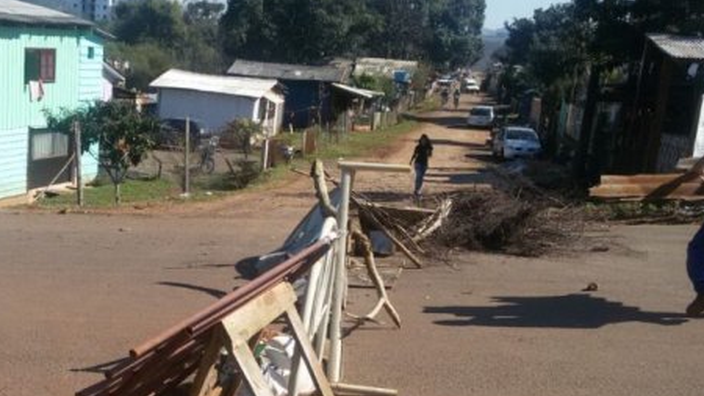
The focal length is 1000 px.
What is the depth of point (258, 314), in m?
4.859
